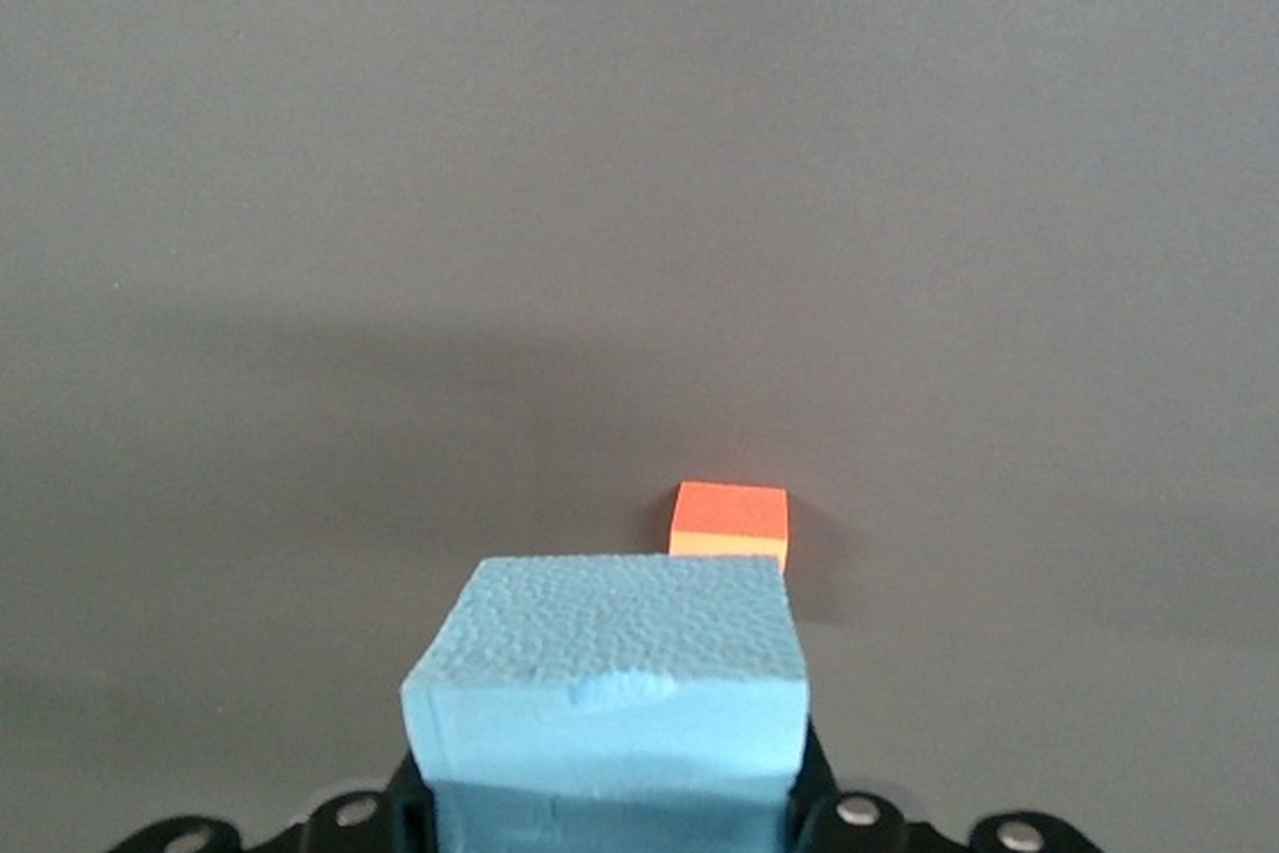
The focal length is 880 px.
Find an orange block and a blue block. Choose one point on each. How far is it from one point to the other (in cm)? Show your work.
Orange block: at (733, 524), depth ≈ 46.7 cm
Blue block: at (615, 740), depth ≈ 13.4 cm
Offset in the image plane ≈ 4.5 cm
Depth offset = 46.7 − 13.4 = 33.3 cm
Straight-line distance = √(offset in the image plane² + depth offset²) = √(4.5² + 33.3²) = 33.6 cm
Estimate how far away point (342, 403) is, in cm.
51.1
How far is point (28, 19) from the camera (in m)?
0.450
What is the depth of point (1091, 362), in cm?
46.0
